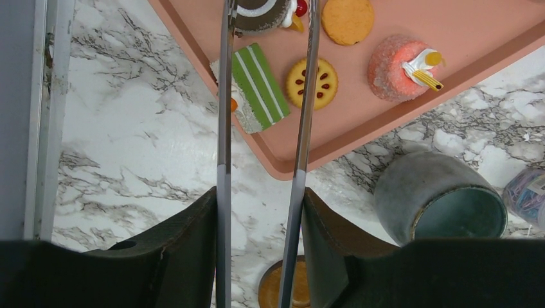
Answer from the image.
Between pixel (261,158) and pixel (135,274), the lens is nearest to pixel (135,274).
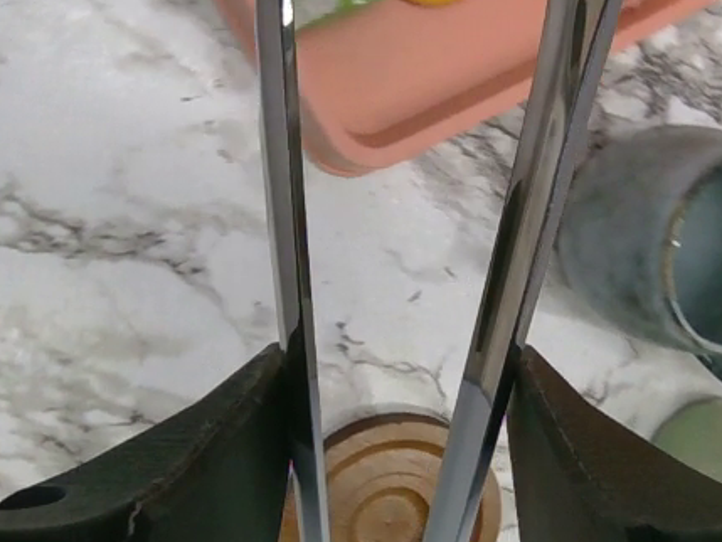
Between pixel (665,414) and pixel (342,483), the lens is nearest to pixel (342,483).
